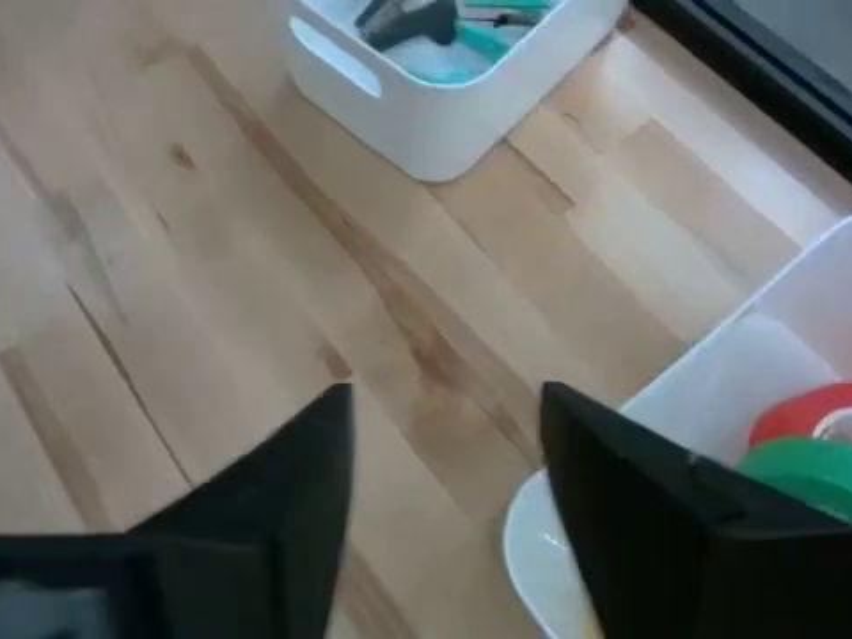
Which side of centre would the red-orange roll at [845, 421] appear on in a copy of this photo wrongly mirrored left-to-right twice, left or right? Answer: Right.
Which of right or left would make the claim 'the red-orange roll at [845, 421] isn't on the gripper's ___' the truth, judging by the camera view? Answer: Left.
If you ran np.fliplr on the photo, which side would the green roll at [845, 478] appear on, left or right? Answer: Left.
